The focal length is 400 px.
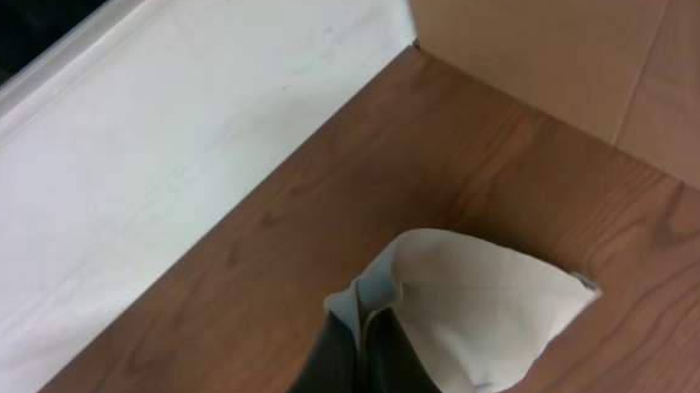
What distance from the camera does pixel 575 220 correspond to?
0.558 metres

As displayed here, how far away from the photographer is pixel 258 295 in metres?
0.673

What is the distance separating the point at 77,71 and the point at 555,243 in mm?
660

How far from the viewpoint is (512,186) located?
0.612 metres

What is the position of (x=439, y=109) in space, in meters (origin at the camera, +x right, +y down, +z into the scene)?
(0.163, -0.159, 0.723)

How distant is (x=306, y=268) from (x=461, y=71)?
463 mm

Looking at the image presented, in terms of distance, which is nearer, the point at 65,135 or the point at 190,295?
the point at 65,135

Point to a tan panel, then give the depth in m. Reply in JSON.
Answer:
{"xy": [558, 41], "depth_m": 0.516}

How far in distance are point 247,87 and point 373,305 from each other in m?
0.606

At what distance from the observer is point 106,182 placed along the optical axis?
58.3 cm

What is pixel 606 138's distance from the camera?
0.587m

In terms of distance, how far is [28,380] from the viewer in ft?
2.297

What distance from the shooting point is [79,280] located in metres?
0.649

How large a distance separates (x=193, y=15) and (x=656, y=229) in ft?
2.226

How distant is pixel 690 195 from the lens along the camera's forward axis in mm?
523

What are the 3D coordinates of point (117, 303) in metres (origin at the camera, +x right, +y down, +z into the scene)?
(-0.419, 0.193, 0.726)

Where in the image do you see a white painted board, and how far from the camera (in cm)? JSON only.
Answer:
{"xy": [189, 151], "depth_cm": 64.0}

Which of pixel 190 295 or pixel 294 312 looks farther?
pixel 190 295

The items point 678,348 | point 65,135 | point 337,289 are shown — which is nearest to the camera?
point 678,348
